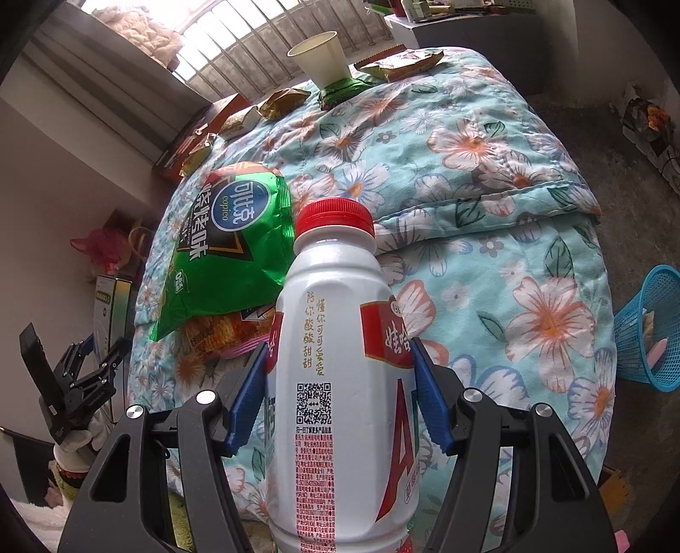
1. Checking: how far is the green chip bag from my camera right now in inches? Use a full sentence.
Relative to the camera, the green chip bag sits at a depth of 8.1 in.
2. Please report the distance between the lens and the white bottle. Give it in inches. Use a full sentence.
In this image, the depth of the white bottle is roughly 3.2 in.
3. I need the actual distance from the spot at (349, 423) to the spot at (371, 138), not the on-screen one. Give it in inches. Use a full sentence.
In the real scene, the spot at (349, 423) and the spot at (371, 138) are separated by 9.2 in, point to point.
